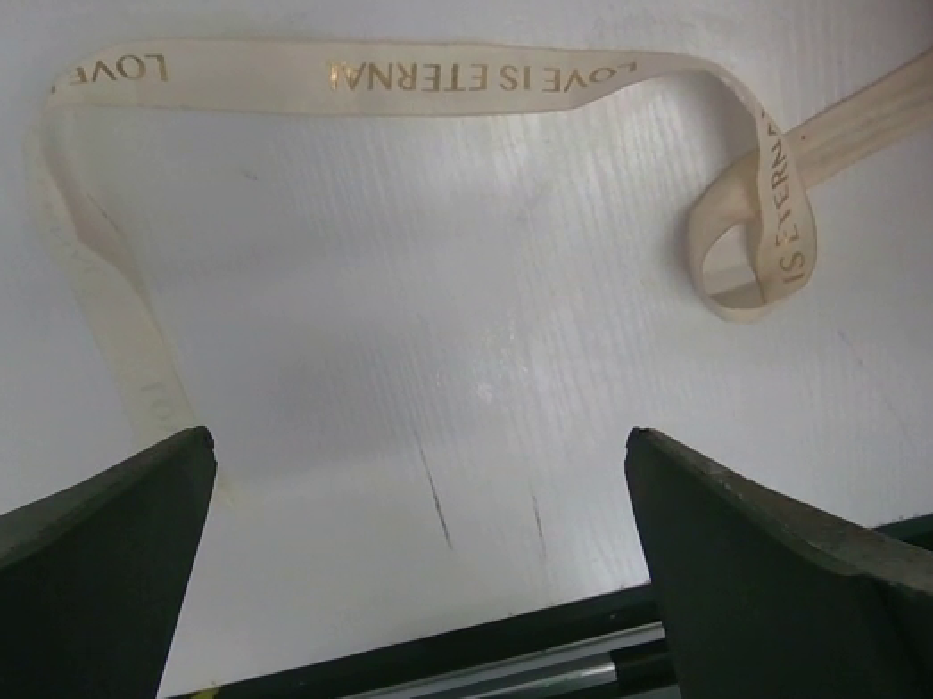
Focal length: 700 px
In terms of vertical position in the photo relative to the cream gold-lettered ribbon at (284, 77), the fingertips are further down.
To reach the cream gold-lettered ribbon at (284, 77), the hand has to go left.
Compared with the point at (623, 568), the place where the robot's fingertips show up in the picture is higher.
